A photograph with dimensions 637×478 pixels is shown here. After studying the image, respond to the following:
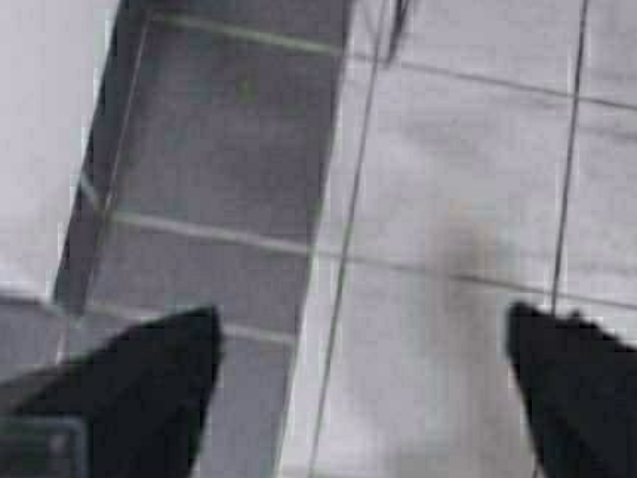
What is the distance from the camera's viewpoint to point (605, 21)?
1310 mm

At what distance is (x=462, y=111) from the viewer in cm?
127.1

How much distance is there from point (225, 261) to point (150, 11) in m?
0.33

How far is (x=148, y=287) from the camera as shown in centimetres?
119.4

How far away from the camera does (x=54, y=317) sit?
1182 millimetres

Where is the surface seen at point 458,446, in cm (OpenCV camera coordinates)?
(17.1, 25.4, 118.4)

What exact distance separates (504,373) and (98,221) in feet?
1.74

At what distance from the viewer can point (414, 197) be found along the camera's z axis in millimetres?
1244

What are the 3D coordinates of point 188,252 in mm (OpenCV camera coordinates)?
(-157, 17, 1207)

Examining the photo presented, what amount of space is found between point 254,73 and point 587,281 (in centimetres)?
49.9

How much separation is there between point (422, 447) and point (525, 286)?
0.24 m

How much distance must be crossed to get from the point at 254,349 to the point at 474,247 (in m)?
0.31

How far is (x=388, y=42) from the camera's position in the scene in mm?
1286

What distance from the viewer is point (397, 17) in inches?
50.85

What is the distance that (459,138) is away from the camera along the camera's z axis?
126.4cm

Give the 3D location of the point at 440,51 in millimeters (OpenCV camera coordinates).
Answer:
(159, -245, 1288)

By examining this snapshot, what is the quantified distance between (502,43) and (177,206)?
475 millimetres

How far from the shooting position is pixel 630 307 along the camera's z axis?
123.1 cm
